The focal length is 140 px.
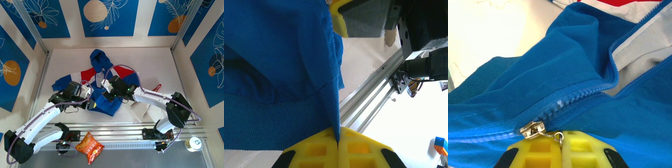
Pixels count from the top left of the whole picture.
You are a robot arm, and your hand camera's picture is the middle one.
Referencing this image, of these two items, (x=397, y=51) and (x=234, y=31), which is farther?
(x=397, y=51)

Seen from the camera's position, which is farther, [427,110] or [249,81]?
[427,110]

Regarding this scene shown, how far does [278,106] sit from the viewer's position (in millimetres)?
141

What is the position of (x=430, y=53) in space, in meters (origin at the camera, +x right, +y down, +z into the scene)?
(0.256, -0.082, 0.369)

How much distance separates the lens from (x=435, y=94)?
1.986 feet

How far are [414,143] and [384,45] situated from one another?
0.35 m

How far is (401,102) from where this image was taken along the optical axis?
432mm

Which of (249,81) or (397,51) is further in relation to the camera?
(397,51)

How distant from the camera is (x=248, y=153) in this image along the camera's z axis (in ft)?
0.61

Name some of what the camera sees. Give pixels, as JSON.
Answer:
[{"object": "ribbed hem", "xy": [266, 123]}, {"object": "jacket", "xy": [276, 62]}]

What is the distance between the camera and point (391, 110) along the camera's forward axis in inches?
15.57

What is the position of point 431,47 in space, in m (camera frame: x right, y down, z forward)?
(0.068, -0.026, 0.097)

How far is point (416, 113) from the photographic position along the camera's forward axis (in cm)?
48.9

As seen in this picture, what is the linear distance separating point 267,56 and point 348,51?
0.21 m

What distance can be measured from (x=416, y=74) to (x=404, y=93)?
0.07m

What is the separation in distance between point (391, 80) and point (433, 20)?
0.34 metres

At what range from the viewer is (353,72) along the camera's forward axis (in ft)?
1.02

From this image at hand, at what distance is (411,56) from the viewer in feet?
0.39
